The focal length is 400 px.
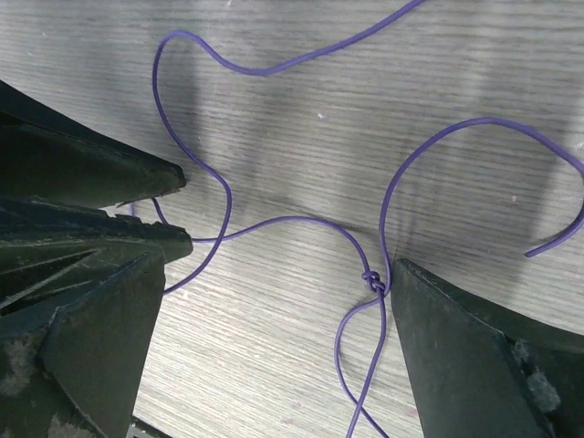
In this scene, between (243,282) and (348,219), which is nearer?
(348,219)

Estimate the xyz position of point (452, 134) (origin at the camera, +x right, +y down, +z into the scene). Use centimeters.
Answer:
(5.2, -2.7, 12.8)

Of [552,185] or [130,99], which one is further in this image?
[130,99]

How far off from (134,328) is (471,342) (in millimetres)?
95

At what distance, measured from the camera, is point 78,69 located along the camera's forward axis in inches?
7.28

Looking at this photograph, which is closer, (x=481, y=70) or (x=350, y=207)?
(x=481, y=70)

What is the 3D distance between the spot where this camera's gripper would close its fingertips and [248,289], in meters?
0.05

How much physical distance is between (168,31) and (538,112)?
0.448 ft

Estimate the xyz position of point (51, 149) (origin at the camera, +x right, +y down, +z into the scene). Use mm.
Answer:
(-87, -25, 139)

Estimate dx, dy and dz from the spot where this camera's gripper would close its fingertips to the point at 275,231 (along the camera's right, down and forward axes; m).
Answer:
(-0.001, -0.012, 0.022)

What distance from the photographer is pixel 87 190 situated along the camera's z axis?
0.16 metres

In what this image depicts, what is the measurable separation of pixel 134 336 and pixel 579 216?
142 mm

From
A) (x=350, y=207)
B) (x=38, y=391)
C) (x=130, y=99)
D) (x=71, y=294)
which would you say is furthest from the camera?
(x=130, y=99)

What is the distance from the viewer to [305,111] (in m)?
0.15

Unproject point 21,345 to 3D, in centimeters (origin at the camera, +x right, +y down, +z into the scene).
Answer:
(-4.9, 2.3, 6.9)

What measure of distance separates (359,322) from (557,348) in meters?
0.11

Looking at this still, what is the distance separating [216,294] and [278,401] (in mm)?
67

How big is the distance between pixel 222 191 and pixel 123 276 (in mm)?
68

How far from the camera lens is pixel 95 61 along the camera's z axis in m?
0.18

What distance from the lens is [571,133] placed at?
4.53 inches

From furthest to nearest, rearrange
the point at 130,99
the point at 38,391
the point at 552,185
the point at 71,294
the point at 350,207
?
the point at 130,99, the point at 350,207, the point at 552,185, the point at 71,294, the point at 38,391

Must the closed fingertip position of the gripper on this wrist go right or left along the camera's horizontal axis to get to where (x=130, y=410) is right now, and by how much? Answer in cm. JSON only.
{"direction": "left", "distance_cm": 4.3}

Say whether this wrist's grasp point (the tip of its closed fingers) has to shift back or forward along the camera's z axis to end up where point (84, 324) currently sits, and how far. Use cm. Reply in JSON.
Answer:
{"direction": "back", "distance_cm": 5.8}

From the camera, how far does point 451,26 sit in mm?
118

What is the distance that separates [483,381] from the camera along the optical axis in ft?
0.27

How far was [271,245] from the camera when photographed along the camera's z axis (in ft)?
0.57

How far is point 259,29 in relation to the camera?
0.466ft
